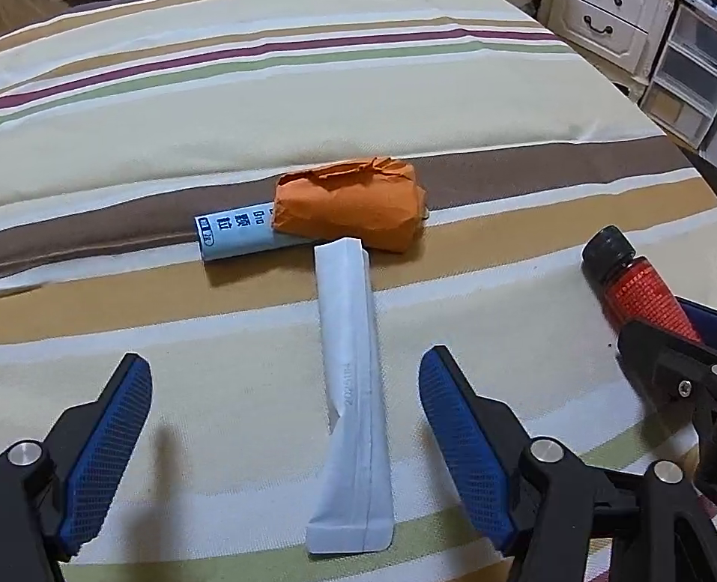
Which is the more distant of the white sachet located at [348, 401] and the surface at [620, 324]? the surface at [620, 324]
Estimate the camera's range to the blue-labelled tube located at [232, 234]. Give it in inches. approx. 5.9 inches
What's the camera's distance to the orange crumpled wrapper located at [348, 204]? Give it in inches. approx. 6.1 inches
